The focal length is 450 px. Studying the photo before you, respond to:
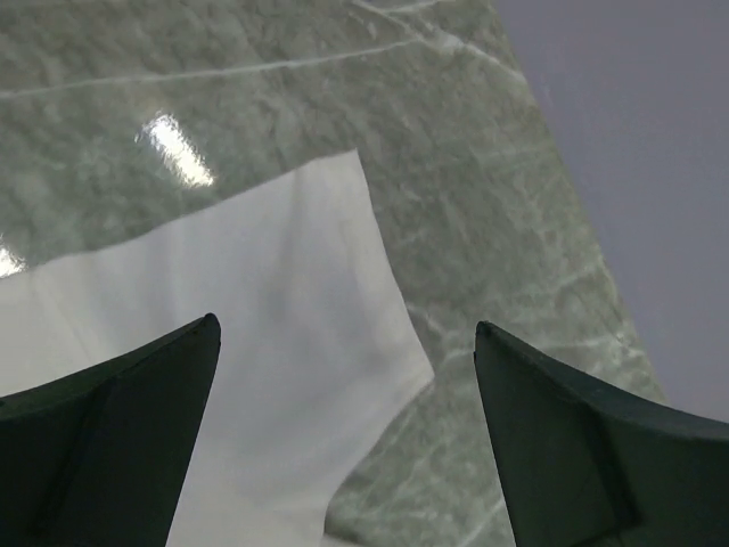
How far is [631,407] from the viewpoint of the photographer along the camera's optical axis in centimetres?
7.8

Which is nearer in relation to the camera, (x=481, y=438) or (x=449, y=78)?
(x=449, y=78)

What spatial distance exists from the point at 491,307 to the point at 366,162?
14.5cm

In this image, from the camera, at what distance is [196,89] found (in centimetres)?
24.9

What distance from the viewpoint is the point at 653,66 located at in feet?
0.797

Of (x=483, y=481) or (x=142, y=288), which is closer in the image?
(x=142, y=288)

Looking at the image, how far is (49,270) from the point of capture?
0.783 ft

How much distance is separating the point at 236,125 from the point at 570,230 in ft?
0.854

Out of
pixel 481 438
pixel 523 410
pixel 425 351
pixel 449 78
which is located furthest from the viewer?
pixel 481 438

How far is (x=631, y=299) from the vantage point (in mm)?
379

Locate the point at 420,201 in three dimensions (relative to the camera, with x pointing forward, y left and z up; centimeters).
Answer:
(30.5, -4.0, 5.1)

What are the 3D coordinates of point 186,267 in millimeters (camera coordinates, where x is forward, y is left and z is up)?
(262, 104, 5)

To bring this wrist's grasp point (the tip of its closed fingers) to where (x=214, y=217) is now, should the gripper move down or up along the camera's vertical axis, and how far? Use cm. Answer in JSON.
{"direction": "up", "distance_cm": 5.3}

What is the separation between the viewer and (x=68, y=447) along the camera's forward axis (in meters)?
0.074

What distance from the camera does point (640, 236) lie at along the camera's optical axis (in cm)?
32.8

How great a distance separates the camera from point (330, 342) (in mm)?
299

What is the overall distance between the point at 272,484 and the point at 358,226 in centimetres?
18.4

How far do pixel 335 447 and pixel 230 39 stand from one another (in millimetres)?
268

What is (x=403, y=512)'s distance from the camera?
34.1cm

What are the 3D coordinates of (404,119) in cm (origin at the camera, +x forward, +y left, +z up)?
(29.2, -2.8, 10.3)

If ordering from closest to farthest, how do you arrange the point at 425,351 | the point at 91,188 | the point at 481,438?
the point at 91,188 < the point at 425,351 < the point at 481,438

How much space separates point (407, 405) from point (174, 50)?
27.0cm

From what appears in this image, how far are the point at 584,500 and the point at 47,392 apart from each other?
100 mm

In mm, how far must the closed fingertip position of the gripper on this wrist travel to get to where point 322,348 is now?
153

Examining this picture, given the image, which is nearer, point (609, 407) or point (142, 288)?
point (609, 407)

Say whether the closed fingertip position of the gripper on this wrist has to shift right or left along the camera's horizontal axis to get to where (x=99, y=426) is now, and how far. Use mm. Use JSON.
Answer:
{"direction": "left", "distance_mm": 43}

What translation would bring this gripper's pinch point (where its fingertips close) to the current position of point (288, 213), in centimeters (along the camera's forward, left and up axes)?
(12.8, 4.0, 5.7)
